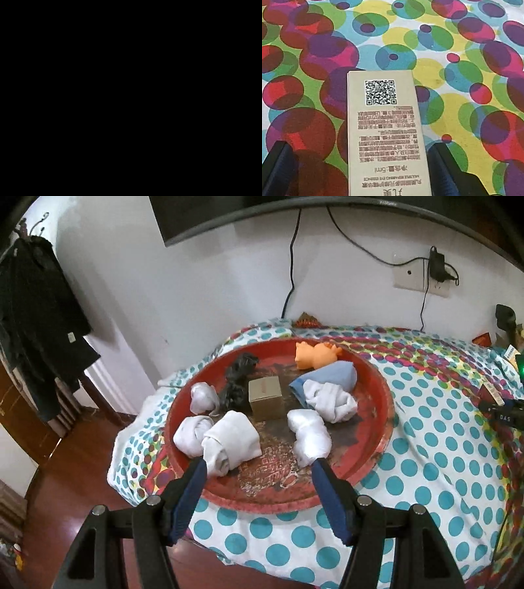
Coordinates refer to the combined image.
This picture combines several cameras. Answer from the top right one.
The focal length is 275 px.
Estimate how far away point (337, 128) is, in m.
0.136
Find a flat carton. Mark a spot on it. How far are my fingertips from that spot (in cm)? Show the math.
Where the fingertips would meet: at (361, 154), depth ≈ 12.9 cm
Flat carton: at (388, 146), depth ≈ 9.8 cm
Forward = object depth - fingertip depth = 9.8 - 12.9 = -3.1 cm
Right of the fingertips ≈ 0.9 cm
Down from the fingertips ≈ -1.2 cm
Distance = √(forward² + right² + down²) = √((-3.1)² + 0.9² + (-1.2)²) = 3.4 cm
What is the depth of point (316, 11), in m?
0.193
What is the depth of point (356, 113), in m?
0.106
